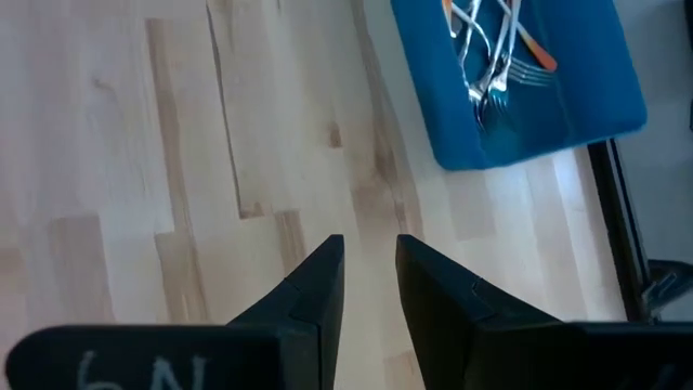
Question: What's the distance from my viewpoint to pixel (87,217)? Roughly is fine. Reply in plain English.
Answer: The camera is 227 mm from pixel (87,217).

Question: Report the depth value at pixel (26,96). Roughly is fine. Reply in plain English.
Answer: Maybe 225 mm.

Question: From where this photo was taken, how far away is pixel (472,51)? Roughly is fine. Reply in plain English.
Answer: Somewhere near 334 mm.

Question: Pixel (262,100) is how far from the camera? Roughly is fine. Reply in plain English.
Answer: Approximately 272 mm.

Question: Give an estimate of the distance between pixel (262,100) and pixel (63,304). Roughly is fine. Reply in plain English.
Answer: Estimated: 188 mm.

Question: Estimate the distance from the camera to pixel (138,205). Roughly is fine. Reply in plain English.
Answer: Somewhere near 237 mm.

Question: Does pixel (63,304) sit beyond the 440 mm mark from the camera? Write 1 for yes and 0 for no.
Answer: 0

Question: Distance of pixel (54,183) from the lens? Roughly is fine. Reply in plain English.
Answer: Approximately 224 mm.

